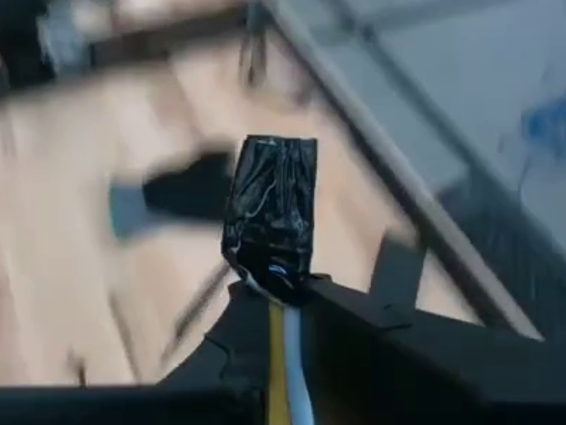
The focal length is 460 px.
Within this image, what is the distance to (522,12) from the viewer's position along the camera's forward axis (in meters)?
2.38

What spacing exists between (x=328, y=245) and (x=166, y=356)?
0.723ft

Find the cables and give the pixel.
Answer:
(278, 363)

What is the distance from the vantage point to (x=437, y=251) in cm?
55.0

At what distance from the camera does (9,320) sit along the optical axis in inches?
17.28

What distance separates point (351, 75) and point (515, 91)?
2.321 ft

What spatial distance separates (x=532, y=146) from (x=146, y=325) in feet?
6.07

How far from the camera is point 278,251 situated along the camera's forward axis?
10.0cm

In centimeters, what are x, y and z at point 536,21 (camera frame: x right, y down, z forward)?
(122.0, -92.1, 234.2)

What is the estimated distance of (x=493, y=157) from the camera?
1832mm

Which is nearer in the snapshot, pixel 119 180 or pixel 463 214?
pixel 119 180

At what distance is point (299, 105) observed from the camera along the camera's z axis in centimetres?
65.3

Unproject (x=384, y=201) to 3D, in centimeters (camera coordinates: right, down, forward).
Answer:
(12.4, -1.3, 58.6)

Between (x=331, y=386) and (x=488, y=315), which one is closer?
(x=331, y=386)

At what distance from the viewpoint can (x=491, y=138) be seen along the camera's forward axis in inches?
74.31

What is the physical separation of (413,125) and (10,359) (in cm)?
171.7

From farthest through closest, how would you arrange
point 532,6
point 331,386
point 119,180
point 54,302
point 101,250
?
point 532,6 → point 119,180 → point 101,250 → point 54,302 → point 331,386

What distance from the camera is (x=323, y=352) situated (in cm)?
8.4
